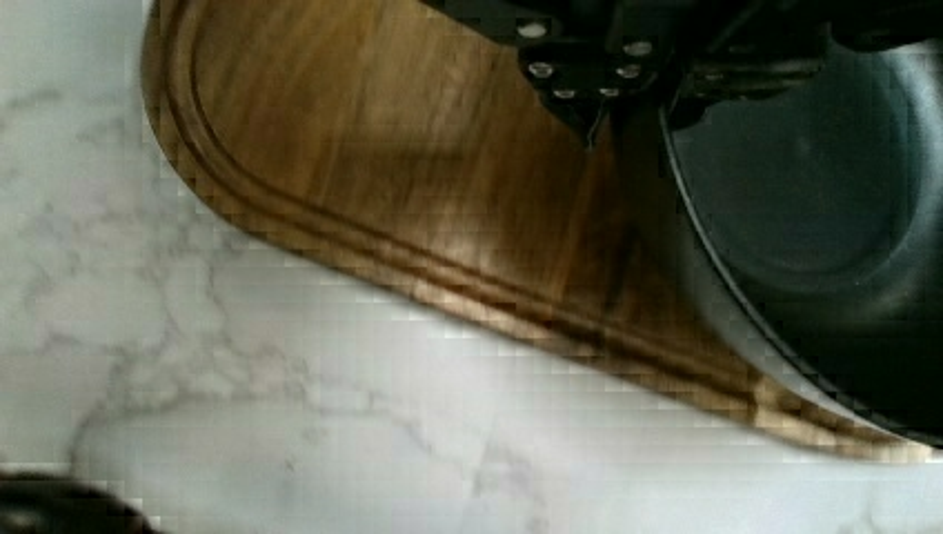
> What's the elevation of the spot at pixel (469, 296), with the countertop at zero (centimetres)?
1.5 cm
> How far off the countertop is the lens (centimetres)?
23.3 cm
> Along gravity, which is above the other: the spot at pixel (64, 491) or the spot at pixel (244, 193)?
the spot at pixel (64, 491)
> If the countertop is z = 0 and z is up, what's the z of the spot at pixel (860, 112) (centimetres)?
2.7 cm
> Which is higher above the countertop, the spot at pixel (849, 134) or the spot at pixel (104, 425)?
the spot at pixel (849, 134)
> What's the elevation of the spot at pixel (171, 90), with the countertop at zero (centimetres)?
1.5 cm
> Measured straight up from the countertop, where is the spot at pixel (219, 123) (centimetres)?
1.6 cm
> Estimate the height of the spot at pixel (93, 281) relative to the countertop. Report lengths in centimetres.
0.0 cm
